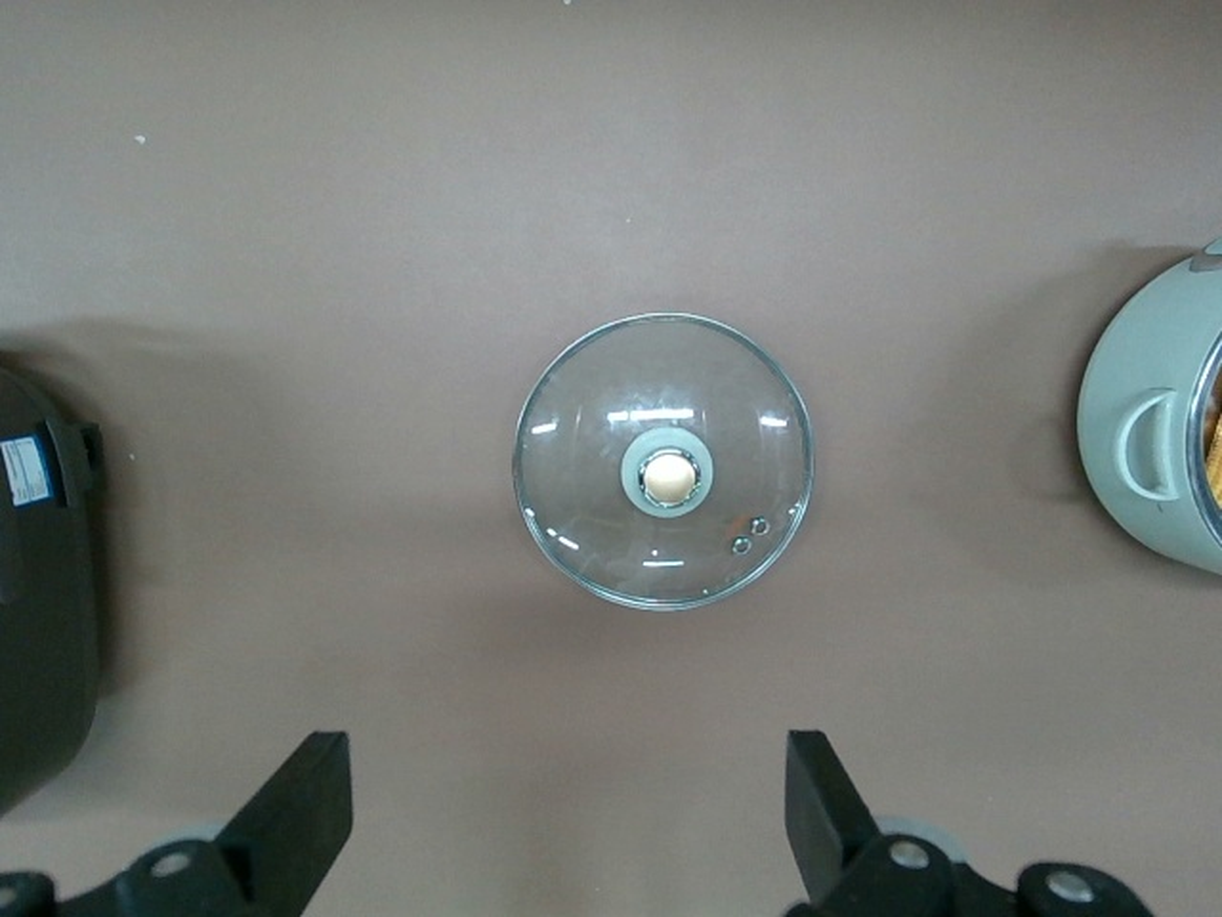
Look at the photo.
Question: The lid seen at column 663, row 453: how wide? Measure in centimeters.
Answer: 23.6

